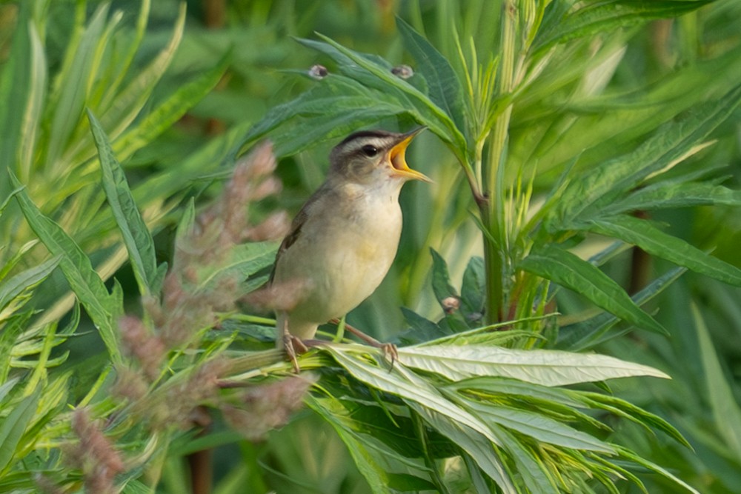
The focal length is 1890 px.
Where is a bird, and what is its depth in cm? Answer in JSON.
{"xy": [344, 235], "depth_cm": 61.9}
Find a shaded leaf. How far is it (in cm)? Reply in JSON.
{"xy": [75, 271], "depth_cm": 48.6}
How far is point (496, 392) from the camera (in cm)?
49.8
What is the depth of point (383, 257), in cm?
61.9
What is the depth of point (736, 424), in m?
0.663
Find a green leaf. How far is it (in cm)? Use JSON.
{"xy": [520, 365], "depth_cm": 50.0}
